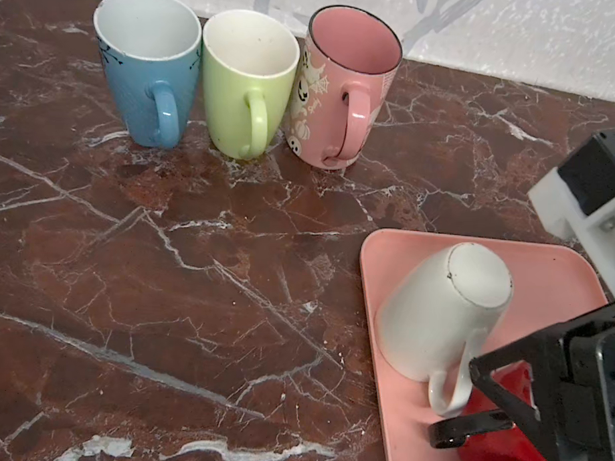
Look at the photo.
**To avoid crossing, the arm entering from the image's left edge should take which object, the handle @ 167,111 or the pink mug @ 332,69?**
the handle

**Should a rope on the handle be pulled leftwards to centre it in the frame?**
no

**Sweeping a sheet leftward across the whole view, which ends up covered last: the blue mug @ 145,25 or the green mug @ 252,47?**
the blue mug

